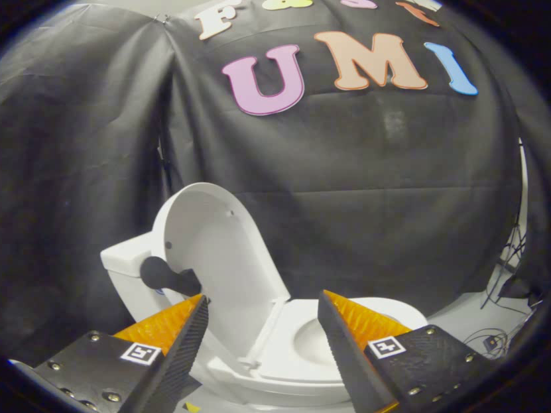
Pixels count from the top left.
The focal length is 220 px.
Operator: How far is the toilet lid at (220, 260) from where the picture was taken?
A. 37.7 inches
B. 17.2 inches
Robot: B. 17.2 inches
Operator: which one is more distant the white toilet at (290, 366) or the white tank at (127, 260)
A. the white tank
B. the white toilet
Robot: B. the white toilet
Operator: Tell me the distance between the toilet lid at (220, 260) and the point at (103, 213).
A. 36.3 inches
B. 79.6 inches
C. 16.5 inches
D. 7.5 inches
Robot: C. 16.5 inches
